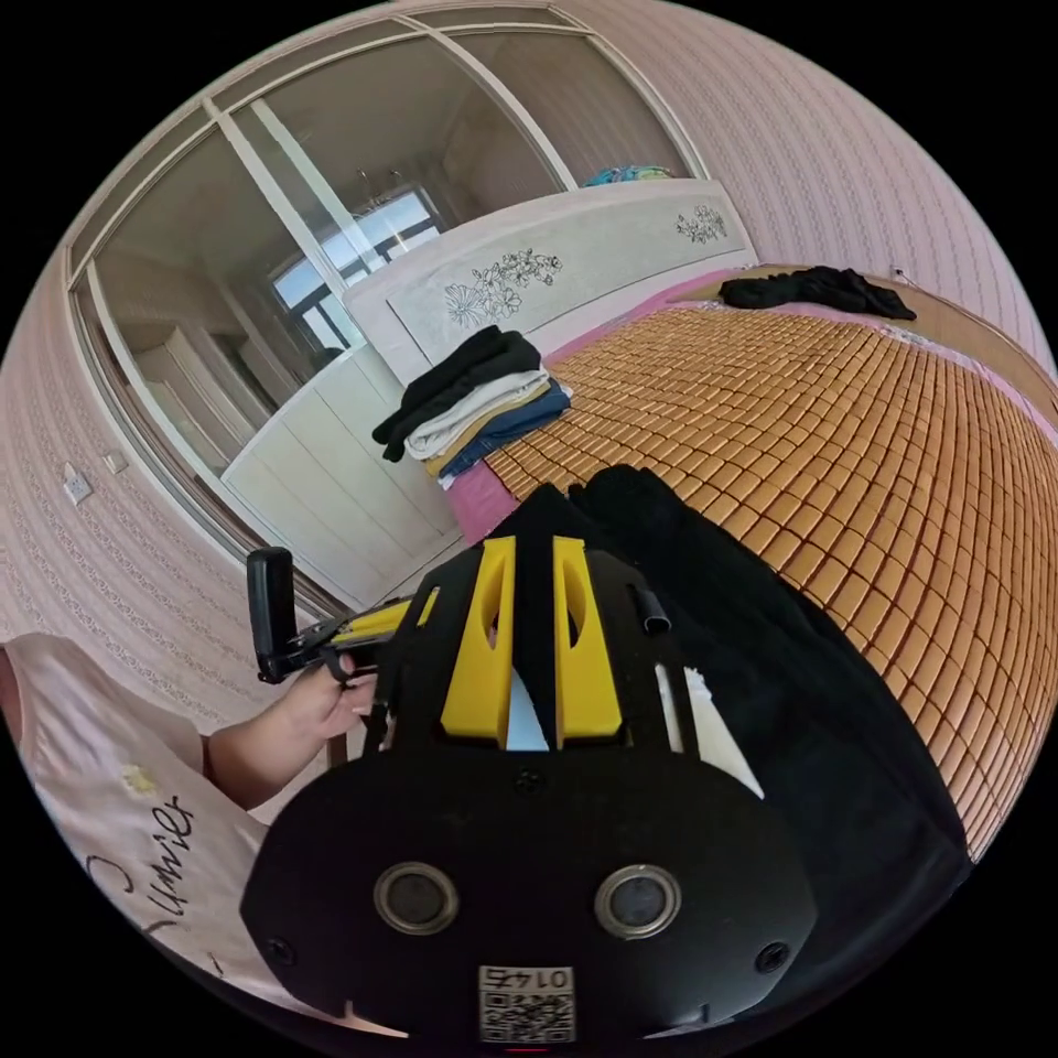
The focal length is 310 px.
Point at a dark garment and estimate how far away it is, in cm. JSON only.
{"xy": [549, 406], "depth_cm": 53.3}
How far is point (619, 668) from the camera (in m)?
0.07
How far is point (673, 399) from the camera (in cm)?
43.7
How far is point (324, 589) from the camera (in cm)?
122.2
